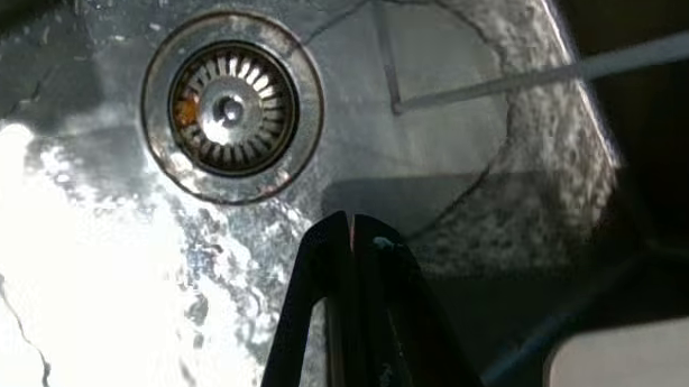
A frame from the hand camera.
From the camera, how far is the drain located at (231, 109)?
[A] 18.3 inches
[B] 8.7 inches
[A]
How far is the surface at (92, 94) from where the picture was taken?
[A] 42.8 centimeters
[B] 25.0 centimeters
[A]
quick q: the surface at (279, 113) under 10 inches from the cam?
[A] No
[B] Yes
[A]
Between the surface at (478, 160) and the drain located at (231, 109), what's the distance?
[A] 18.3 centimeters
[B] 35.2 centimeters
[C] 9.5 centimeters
[A]
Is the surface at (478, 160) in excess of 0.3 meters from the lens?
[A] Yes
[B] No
[A]
